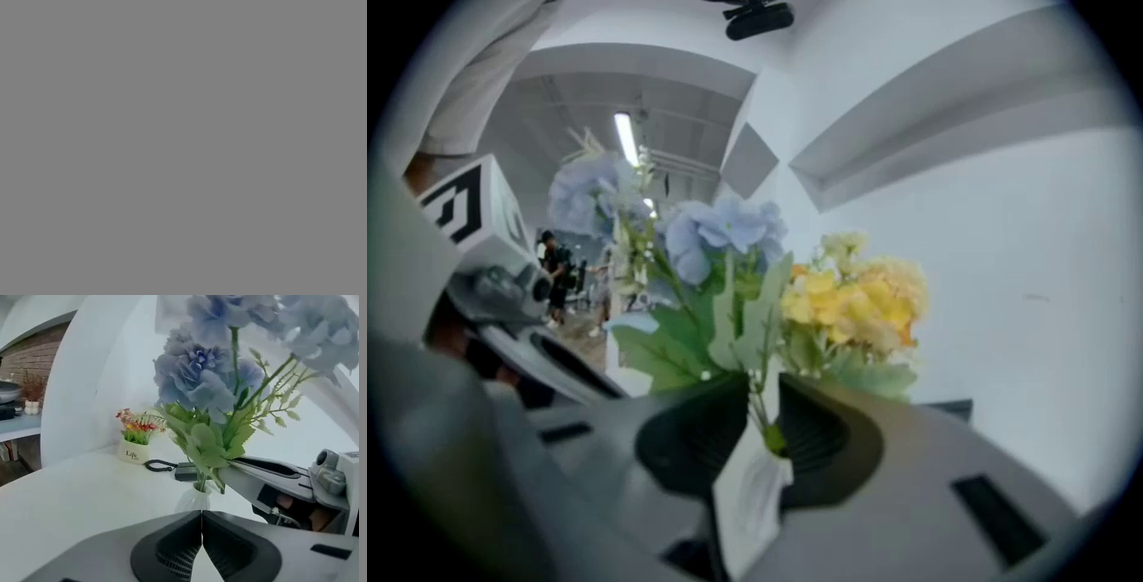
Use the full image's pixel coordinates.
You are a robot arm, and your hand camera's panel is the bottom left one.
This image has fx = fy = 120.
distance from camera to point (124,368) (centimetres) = 45.7
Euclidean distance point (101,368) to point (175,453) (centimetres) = 43.1
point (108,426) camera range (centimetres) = 50.2
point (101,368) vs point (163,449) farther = point (163,449)
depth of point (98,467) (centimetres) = 35.8
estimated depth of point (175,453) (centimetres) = 55.0
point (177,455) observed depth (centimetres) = 55.0
